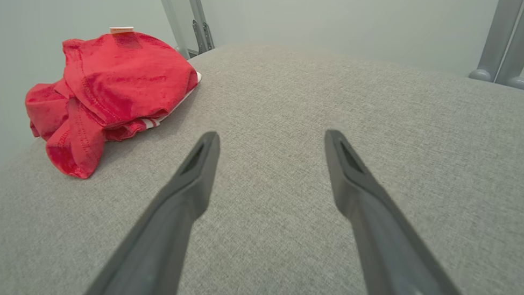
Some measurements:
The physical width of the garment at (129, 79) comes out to 18.6 centimetres.
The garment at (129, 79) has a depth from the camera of 27.3 centimetres.
